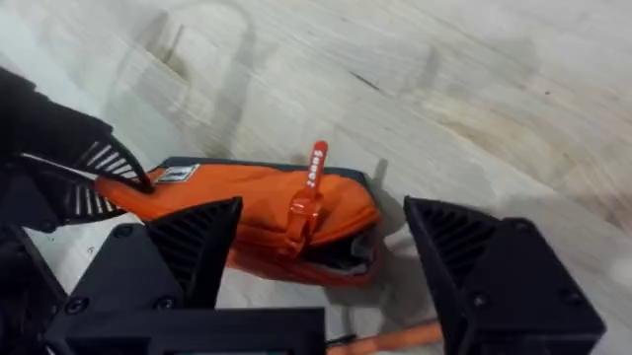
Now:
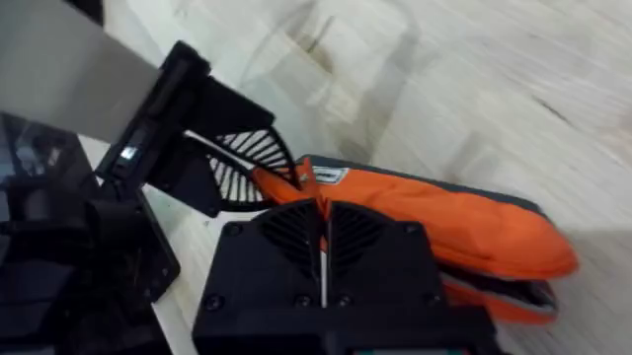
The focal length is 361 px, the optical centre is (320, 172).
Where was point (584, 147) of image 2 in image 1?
[393, 109]
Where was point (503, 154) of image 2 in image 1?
[334, 127]
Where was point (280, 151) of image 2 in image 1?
[122, 157]
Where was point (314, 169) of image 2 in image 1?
[169, 170]
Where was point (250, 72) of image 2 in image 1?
[116, 89]
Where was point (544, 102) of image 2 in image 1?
[359, 75]
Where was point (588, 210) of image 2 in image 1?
[403, 163]
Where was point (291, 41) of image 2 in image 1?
[150, 55]
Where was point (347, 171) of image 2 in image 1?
[197, 167]
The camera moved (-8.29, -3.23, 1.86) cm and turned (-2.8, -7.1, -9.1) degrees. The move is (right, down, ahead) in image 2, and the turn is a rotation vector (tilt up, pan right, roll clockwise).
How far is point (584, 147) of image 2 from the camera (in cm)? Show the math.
In image 1: (393, 109)
Lens distortion: small
With the camera's turn undone = (393, 109) rotated by (2.8, 7.1, 9.1) degrees = (453, 105)
Disparity in x = 453 - 584 = -131 px
Pixels from centre = 453 - 320 = 133 px
Depth = (focal length * move right - pixels from centre * move ahead) / disparity = (361 * (-8.29) - 133 * 1.86) / (-131) = (-2992.69 - 247.38) / (-131) = -3240.07 / (-131) = 24.7 cm
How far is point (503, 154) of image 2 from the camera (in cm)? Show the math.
In image 1: (334, 127)
Lens distortion: small
With the camera's turn undone = (334, 127) rotated by (2.8, 7.1, 9.1) degrees = (388, 115)
Disparity in x = 388 - 503 = -115 px
Pixels from centre = 388 - 320 = 68 px
Depth = (focal length * move right - pixels from centre * move ahead) / disparity = (361 * (-8.29) - 68 * 1.86) / (-115) = (-2992.69 - 126.48) / (-115) = -3119.17 / (-115) = 27.1 cm
